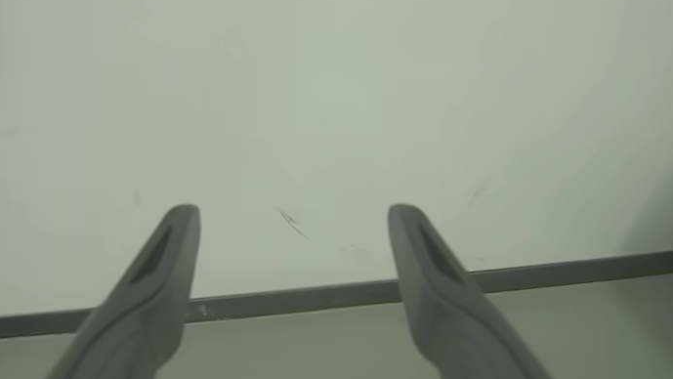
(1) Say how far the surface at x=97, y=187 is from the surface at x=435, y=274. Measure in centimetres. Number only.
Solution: 61.4
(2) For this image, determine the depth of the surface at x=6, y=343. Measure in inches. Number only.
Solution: 27.3
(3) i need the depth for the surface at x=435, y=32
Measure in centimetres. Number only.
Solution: 53.3
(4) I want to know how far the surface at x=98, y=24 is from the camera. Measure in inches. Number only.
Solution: 19.3
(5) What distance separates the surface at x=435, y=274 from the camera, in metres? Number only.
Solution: 0.086
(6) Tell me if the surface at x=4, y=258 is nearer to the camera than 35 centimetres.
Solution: No.
